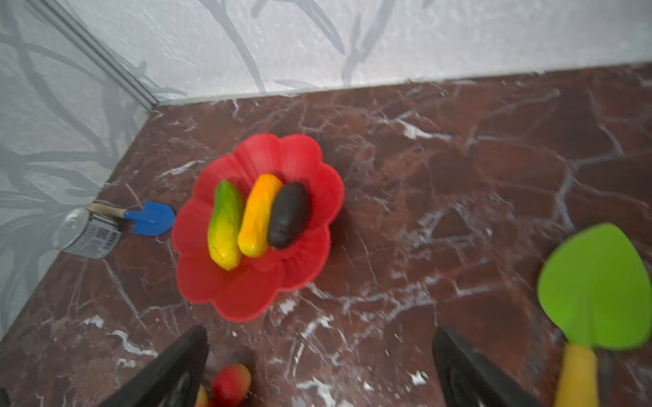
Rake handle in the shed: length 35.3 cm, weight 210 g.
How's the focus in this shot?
Soft, slightly blurry
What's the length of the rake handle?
35.3 cm
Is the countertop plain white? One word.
No
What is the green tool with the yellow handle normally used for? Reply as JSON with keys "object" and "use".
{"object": "toy trowel", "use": "digging and scooping soil or sand"}
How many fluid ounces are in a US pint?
16 fluid ounces
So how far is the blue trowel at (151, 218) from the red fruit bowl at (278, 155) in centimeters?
27.8 centimetres
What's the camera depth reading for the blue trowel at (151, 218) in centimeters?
43.5 centimetres
